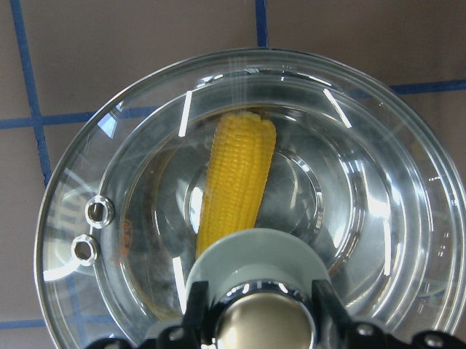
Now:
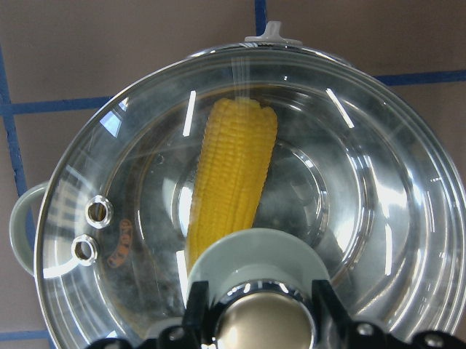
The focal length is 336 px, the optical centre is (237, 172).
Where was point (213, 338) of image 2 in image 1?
moved
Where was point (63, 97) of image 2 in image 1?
[87, 109]
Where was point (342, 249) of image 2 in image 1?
[335, 244]
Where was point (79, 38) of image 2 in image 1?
[101, 58]
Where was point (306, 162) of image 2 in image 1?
[302, 166]
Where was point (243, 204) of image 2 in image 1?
[247, 204]
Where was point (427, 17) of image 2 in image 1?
[412, 34]
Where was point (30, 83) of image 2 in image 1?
[57, 97]
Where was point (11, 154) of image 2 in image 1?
[40, 160]
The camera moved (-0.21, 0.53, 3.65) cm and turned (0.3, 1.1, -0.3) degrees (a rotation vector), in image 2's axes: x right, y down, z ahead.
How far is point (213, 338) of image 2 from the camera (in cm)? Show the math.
In image 1: it moved, so can't triangulate
Estimated depth ≈ 13.5 cm
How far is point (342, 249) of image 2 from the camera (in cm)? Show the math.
In image 1: (335, 244)
Lens distortion: small
With the camera's turn undone = (335, 244) rotated by (-0.3, -1.1, 0.3) degrees = (328, 246)
Disparity in x = 328 − 342 = -14 px
Pixels from centre = 328 − 237 = 91 px
Depth = (focal length × move right − pixels from centre × move ahead) / disparity = (336 × (-0.21) − 91 × 3.65) / (-14) = (-70.56 − 332.15) / (-14) = -402.71 / (-14) = 28.8 cm
